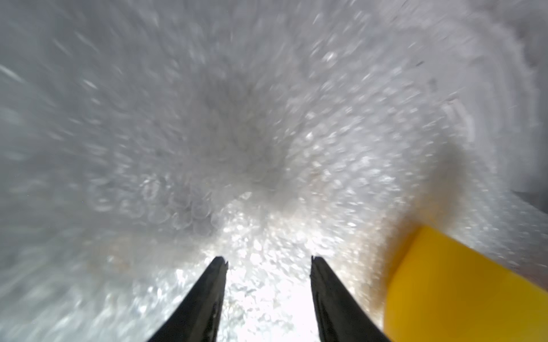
Question: For alignment with the bubble wrap seen at (257, 132), what lateral step should the arm take?
Answer: Left 0.7 cm

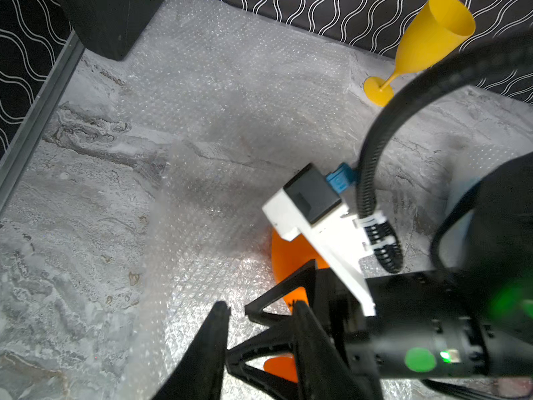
Question: For alignment with the bubble wrap sheet seen at (244, 86), what lateral step should the arm take?
Answer: Left 3.7 cm

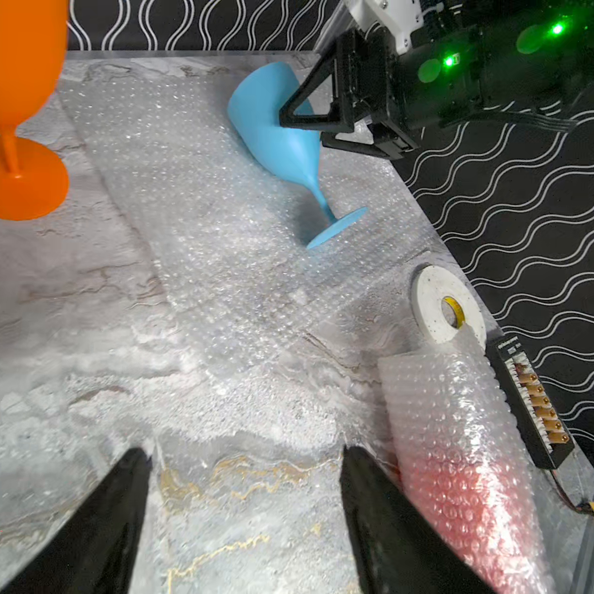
Question: For alignment with the bubble wrap seen at (227, 225), what lateral step should the arm take?
Answer: Left 2.3 cm

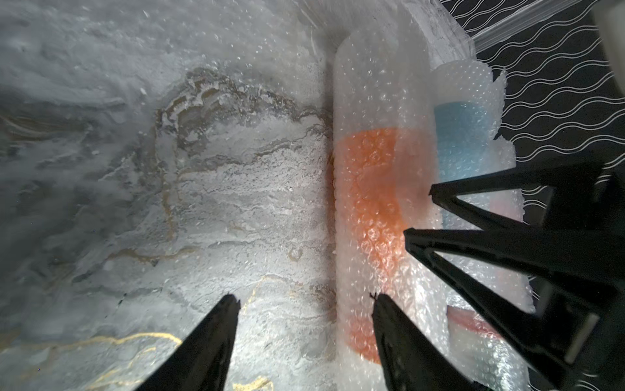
Question: For alignment with the bubble wrap seen at (385, 140), what lateral step should the arm take?
Answer: Right 6.4 cm

